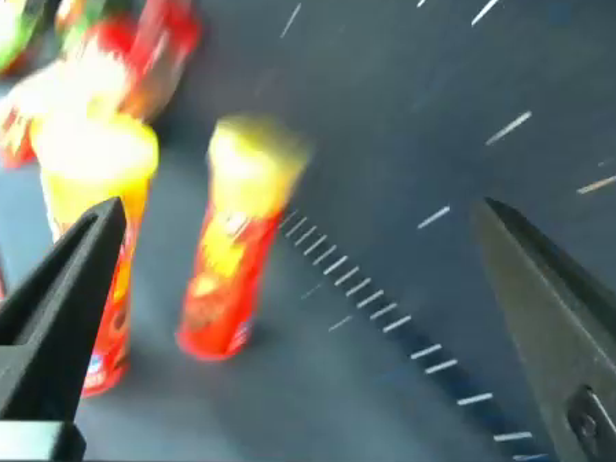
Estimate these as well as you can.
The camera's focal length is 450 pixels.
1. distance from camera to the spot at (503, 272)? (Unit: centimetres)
10.9
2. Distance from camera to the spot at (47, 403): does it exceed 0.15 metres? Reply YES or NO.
NO
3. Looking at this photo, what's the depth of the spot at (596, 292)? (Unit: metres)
0.089
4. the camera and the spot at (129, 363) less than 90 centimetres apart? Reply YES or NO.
YES
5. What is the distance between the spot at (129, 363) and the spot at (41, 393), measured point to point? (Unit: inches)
13.3
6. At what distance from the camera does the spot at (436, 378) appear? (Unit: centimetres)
38.8
